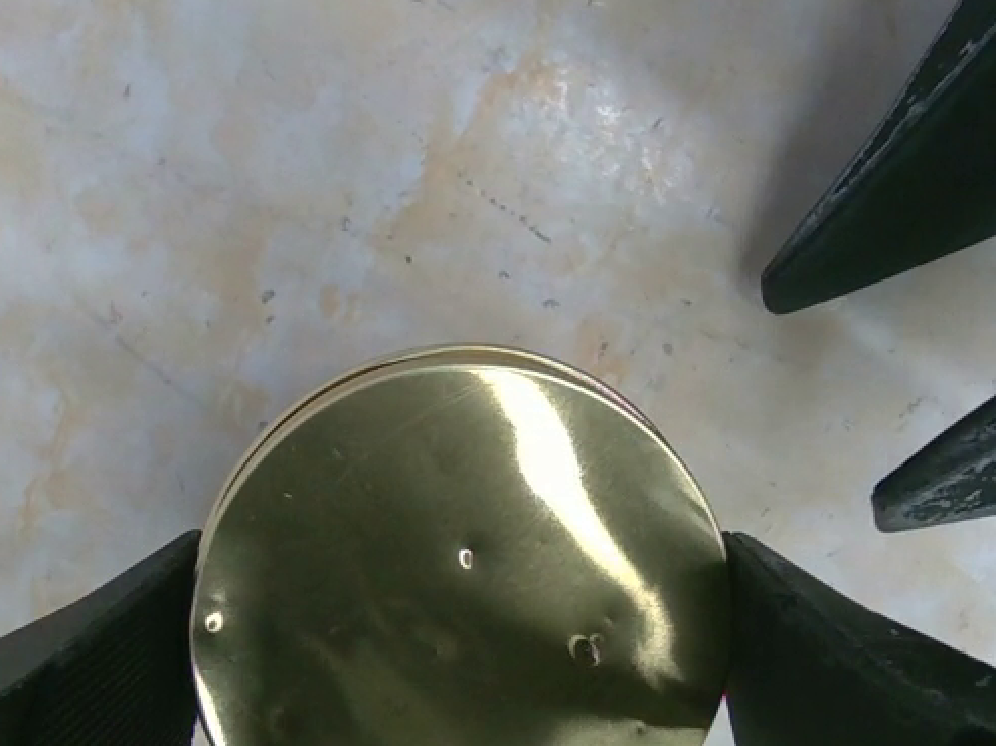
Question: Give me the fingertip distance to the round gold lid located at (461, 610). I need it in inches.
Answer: 1

